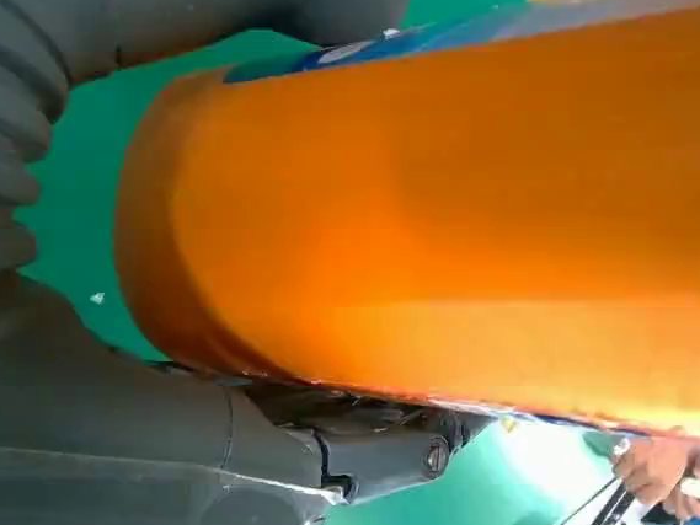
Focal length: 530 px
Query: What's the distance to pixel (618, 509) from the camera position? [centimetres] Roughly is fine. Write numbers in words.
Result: Seventy-eight centimetres.
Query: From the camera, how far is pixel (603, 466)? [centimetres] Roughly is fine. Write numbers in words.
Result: Sixty-five centimetres.
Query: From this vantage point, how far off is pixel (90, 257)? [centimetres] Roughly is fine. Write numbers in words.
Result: Twenty-two centimetres.
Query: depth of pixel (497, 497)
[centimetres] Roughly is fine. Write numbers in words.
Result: Fifty-five centimetres.
